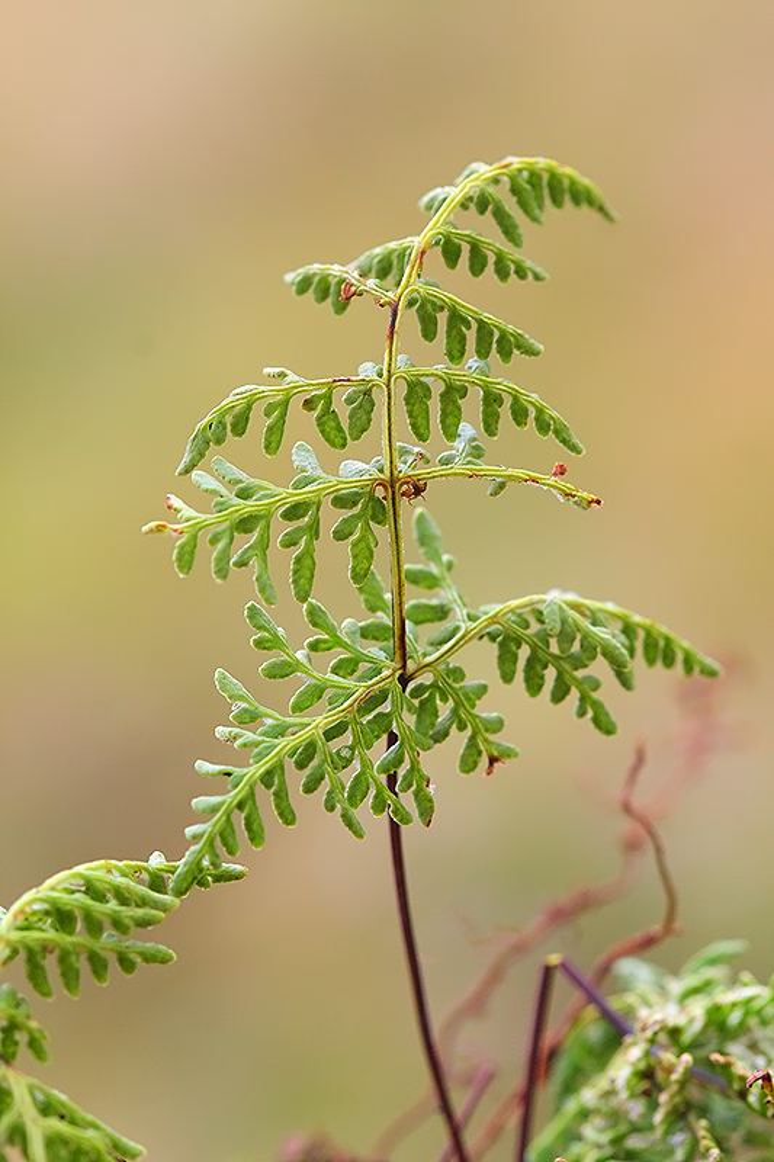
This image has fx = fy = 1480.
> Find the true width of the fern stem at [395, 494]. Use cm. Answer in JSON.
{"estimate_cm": 0.1}
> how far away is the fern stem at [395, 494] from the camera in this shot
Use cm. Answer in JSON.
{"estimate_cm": 13.7}
